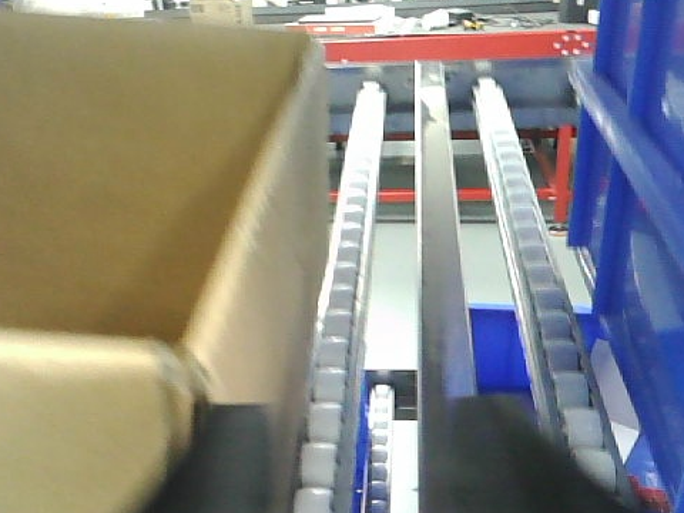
Say whether pixel [50, 200] sits closer to the lens than pixel [365, 195] does.

yes

does pixel [69, 408] sit further than 9 inches away from the lens

no

Tell me the distance between the camera and pixel [198, 346]. I need it in inches. Just the number.

6.2

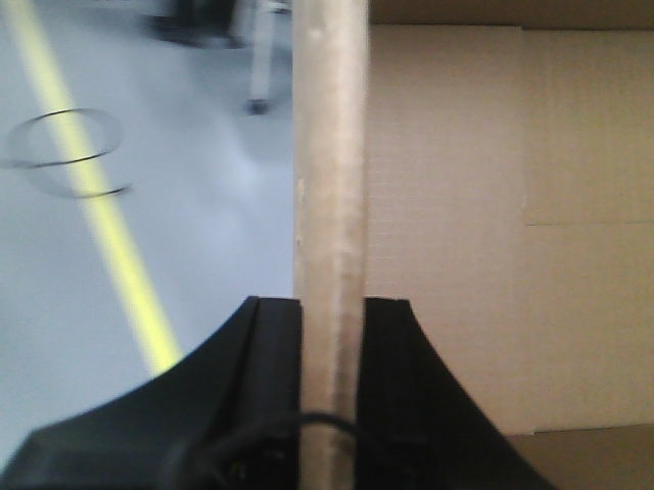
Say whether pixel [459, 38] sits closer to the lens than pixel [334, 333] does.

no

does pixel [277, 415] sit further than 5 inches away from the lens

no

Tell me the distance between the camera and pixel [124, 413]. I need it in inches. Just the number.

2.7

